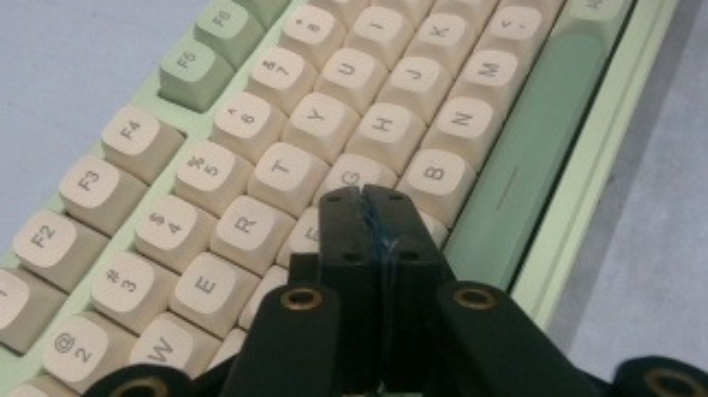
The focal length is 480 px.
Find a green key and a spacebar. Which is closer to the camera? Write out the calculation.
Green key: at (193, 75), depth ~ 14.3 cm
Spacebar: at (498, 220), depth ~ 11.5 cm
Compare the depths: 11.5 < 14.3
Closer to the camera: spacebar
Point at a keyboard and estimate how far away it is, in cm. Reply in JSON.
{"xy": [452, 99], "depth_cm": 13.1}
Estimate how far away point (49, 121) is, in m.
0.204
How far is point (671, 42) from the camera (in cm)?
16.2
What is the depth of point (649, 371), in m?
0.060
